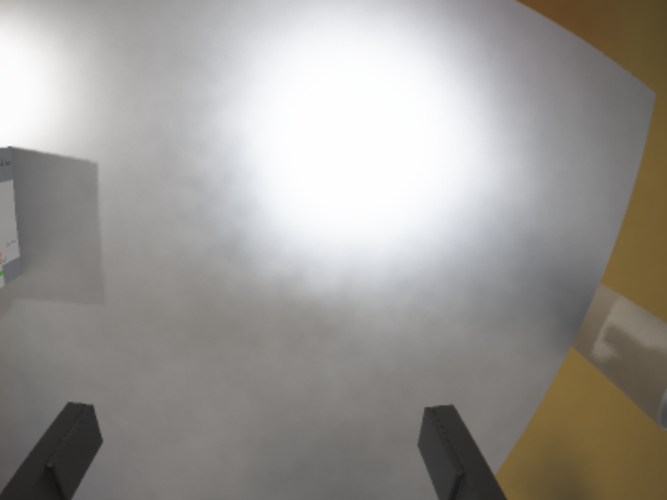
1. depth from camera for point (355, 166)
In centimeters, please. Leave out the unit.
24
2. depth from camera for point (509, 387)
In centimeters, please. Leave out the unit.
29
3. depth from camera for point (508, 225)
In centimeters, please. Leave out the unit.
26
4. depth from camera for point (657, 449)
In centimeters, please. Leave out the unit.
166
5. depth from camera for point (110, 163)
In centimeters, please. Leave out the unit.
22
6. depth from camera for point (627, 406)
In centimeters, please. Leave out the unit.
152
